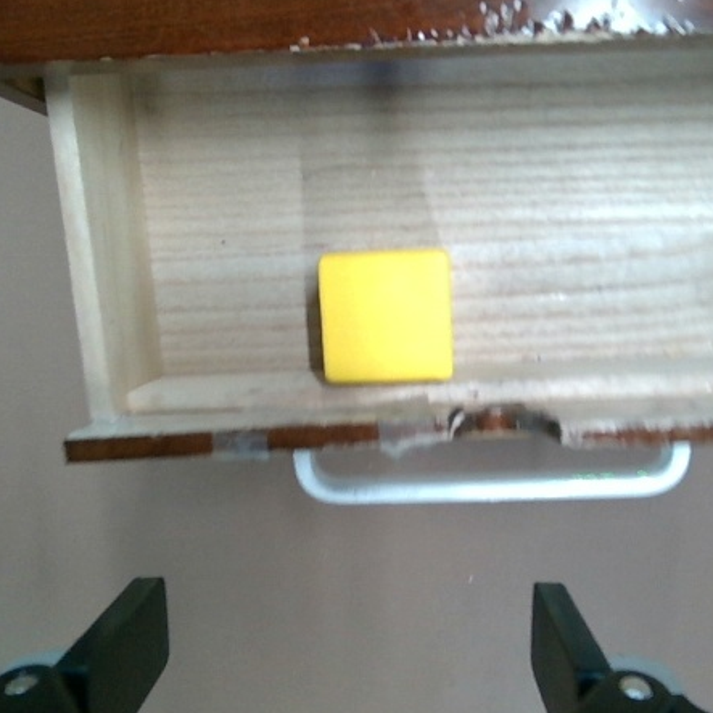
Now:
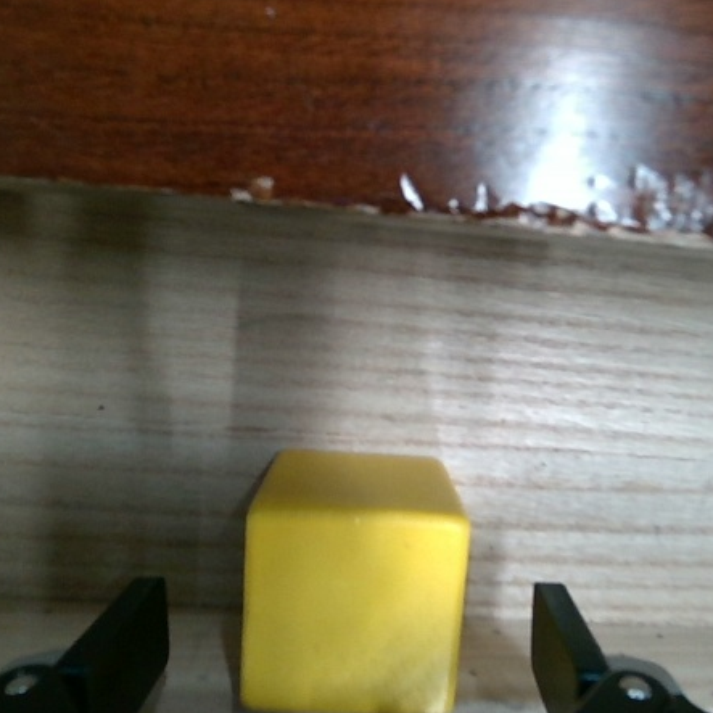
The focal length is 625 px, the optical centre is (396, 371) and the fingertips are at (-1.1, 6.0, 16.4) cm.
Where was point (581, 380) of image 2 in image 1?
[531, 187]
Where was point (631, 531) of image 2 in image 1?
[581, 291]
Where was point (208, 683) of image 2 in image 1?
[307, 386]
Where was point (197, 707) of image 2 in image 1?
[302, 393]
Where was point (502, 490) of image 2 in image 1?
[487, 270]
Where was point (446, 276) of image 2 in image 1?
[431, 127]
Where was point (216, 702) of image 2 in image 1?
[313, 392]
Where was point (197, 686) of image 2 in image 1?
[302, 387]
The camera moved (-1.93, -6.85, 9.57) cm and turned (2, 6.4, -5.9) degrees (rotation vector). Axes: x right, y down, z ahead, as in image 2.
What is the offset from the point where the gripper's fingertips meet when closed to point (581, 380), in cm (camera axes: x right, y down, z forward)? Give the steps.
In image 1: (531, 187)
Lens distortion: small
With the camera's turn undone = (531, 187) rotated by (-2, -6.4, 5.9) degrees = (475, 225)
Shift in y = 225 - 380 = -155 px
Pixels from centre = 225 - 371 = -146 px
Depth = (focal length * move down - pixels from centre * move ahead) / shift = (625 * (-6.85) - (-146) * 9.57) / (-155) = (-4281.25 - (-1397.22)) / (-155) = -2884.03 / (-155) = 18.6 cm
Right of the camera = (x - centre x) * depth / focal length = (581 - 396) * 18.6 / 625 = 5.5 cm
Down from the camera = (y - centre y) * depth / focal length = (380 - 371) * 18.6 / 625 = 0.3 cm
From the fingertips = (right, down, depth) - fingertips = (5.5, 0.3, 18.6) - (-1.1, 6.0, 16.4) = (6.6, -5.7, 2.2) cm
Would the fingertips close on that exact spot? no
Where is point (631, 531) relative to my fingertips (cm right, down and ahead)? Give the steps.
In image 1: (581, 291)
Lens distortion: small
With the camera's turn undone = (581, 291) rotated by (-2, -6.4, 5.9) degrees = (513, 330)
Shift in y = 330 - 531 = -201 px
Pixels from centre = 330 - 371 = -41 px
Depth = (focal length * move down - pixels from centre * move ahead) / shift = (625 * (-6.85) - (-41) * 9.57) / (-201) = (-4281.25 - (-392.37)) / (-201) = -3888.88 / (-201) = 19.3 cm
Right of the camera = (x - centre x) * depth / focal length = (631 - 396) * 19.3 / 625 = 7.3 cm
Down from the camera = (y - centre y) * depth / focal length = (531 - 371) * 19.3 / 625 = 4.9 cm
From the fingertips = (right, down, depth) - fingertips = (7.3, 4.9, 19.3) - (-1.1, 6.0, 16.4) = (8.4, -1.1, 2.9) cm
Would the fingertips close on that exact spot? no
